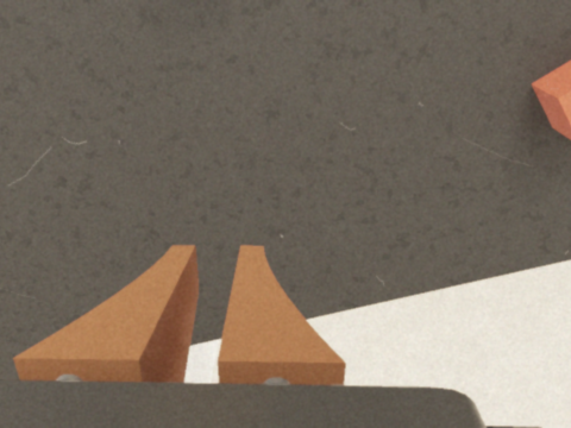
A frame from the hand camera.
Should you shift left or right to be lined up with the spot at column 187, row 48? left
In the approach direction, what's the distance between the fingertips and the spot at column 187, row 48? 37 mm
do i go right to grab the spot at column 552, row 55? yep
how far is the spot at column 64, row 0 off the gripper centerline, left or right? left by 50 mm
